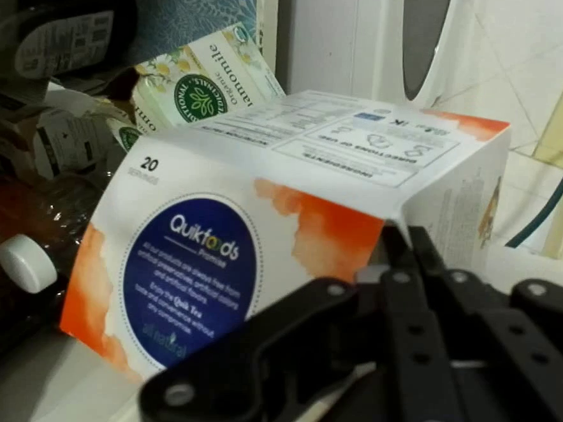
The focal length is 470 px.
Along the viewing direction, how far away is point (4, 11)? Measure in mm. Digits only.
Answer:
356
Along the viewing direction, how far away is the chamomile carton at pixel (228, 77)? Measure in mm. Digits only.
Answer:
354
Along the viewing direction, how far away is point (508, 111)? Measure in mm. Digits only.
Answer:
637
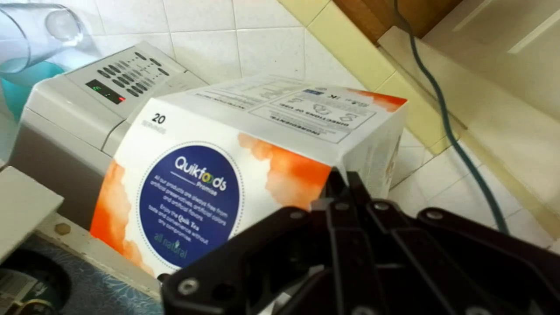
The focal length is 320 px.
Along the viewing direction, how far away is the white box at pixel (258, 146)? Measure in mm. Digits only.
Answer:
172
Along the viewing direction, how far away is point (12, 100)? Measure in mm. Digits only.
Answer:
504
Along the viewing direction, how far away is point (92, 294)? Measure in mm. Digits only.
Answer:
292
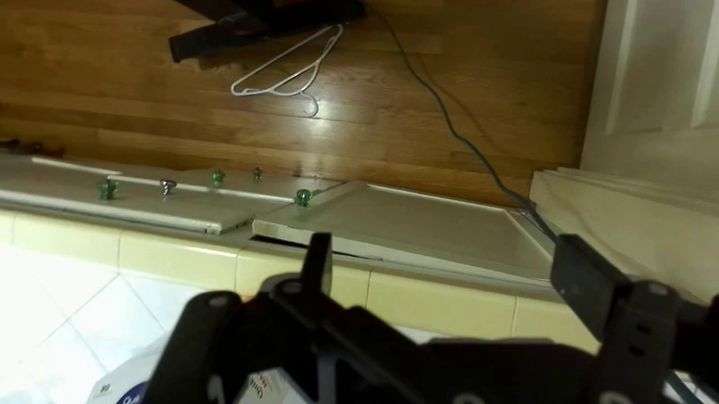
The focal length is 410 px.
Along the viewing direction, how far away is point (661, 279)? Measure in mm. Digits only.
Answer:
503
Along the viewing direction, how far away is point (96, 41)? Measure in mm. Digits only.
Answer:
1469
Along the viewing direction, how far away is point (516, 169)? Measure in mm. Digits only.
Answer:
1301
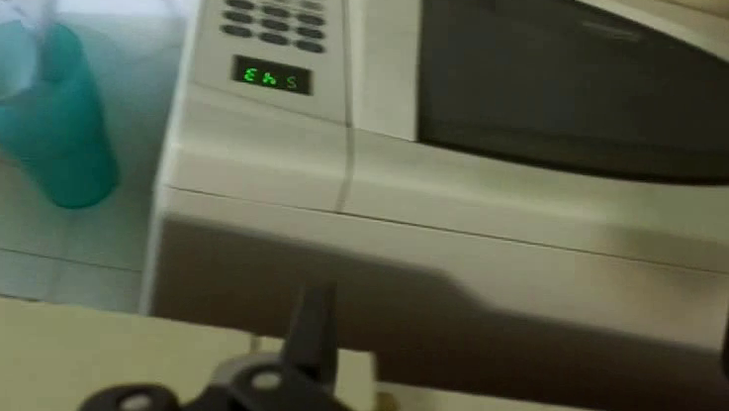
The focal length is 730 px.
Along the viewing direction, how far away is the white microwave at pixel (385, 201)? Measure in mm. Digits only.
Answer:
335
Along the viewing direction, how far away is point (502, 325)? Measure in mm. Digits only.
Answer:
413
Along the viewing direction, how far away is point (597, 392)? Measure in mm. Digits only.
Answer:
486
